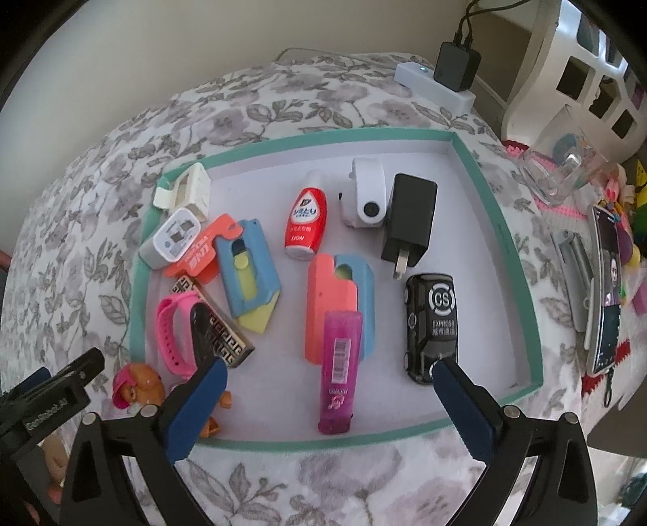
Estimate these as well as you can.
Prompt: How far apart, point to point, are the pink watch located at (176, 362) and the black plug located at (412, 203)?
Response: Estimated: 7.9 inches.

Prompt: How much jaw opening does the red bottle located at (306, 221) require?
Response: I'd say 1.0 inches.

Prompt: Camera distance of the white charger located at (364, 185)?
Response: Depth: 5.7 inches.

